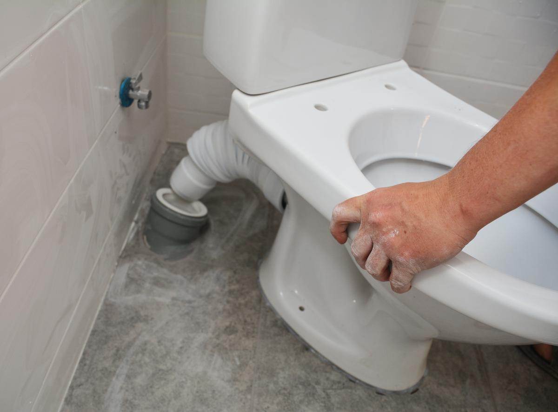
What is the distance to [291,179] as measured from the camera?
545 mm

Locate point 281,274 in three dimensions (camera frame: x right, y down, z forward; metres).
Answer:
(0.00, 0.13, 0.85)

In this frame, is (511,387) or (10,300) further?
(511,387)

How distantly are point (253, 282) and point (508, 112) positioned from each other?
634 mm

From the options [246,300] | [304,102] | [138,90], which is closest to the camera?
[304,102]

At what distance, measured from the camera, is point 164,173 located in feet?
3.61

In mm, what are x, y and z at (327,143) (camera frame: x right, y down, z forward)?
(59, -77, 549)

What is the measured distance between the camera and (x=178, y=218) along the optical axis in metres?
0.89

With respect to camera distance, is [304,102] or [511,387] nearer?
[304,102]

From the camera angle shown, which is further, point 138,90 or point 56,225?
point 138,90

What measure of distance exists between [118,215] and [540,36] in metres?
0.91

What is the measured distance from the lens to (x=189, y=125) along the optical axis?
112 centimetres

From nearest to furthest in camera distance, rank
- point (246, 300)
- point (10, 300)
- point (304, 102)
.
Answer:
point (10, 300), point (304, 102), point (246, 300)

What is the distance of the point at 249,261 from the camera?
95cm

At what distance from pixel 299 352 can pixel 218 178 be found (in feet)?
1.18

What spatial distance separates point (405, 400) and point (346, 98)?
1.74 ft

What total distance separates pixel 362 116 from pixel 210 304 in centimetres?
46

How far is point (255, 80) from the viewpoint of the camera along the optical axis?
1.93ft

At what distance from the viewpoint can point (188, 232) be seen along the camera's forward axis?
3.03 feet

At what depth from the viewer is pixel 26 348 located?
53 cm

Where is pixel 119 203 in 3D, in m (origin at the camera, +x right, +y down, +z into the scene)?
(-0.30, 0.00, 0.83)

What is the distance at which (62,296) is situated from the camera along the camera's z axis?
615 millimetres

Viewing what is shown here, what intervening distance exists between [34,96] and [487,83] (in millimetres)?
902
